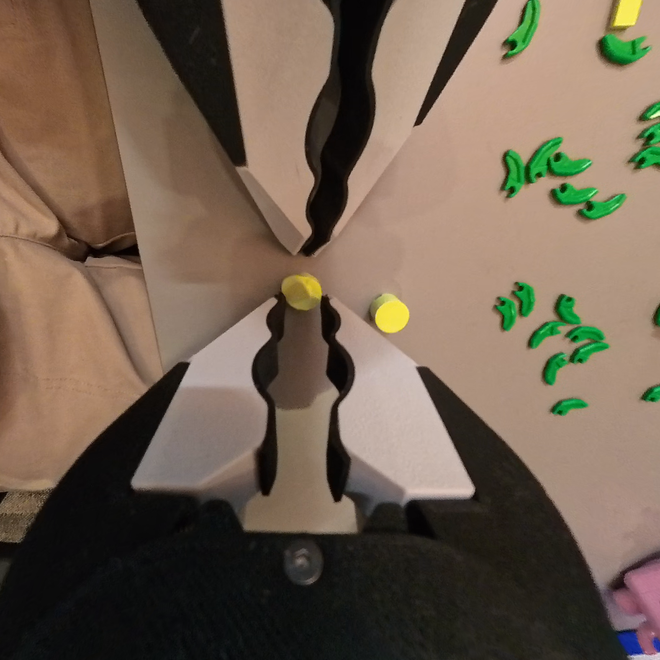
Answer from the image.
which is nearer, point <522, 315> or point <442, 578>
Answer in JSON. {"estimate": "point <442, 578>"}
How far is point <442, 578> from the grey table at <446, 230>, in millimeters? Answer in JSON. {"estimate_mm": 145}
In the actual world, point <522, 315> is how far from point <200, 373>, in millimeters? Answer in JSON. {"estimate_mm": 164}
